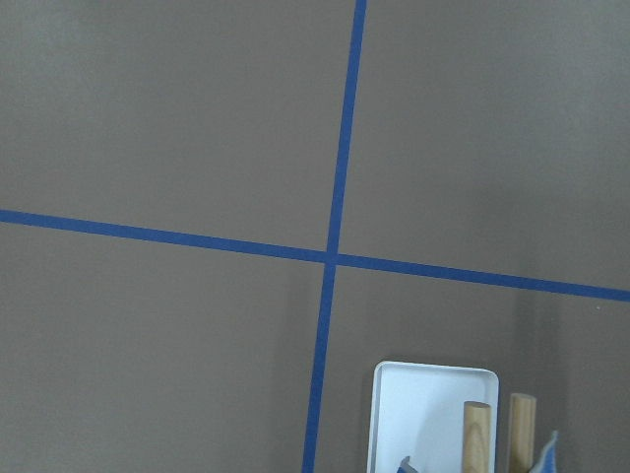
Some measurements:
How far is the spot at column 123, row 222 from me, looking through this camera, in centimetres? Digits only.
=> 38.6
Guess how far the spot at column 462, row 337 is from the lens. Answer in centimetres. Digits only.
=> 39.8
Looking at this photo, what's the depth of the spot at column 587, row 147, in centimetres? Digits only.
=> 42.1
